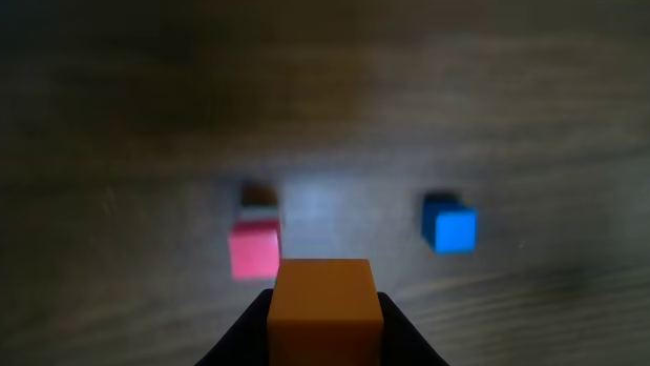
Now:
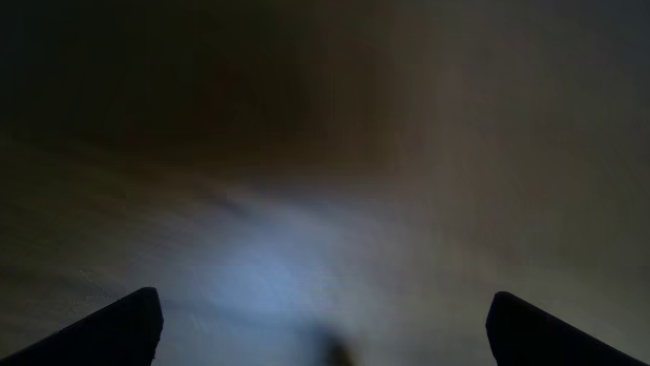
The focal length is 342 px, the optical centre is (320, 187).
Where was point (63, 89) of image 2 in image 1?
out of view
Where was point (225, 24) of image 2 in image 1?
out of view
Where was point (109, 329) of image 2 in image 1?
on the gripper
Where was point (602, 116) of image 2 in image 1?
out of view
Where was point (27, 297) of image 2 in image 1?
out of view
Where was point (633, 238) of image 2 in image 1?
out of view
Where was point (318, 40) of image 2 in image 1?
out of view
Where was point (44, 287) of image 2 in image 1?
out of view
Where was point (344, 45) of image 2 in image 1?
out of view
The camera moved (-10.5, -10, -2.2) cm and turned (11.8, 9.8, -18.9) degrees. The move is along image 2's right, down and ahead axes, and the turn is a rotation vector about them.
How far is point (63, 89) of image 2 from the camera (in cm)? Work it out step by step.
Match in image 1: out of view, so can't triangulate
Depth ≈ 19.2 cm
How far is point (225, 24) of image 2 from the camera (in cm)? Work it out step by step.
Match in image 1: out of view, so can't triangulate
Depth ≈ 20.7 cm
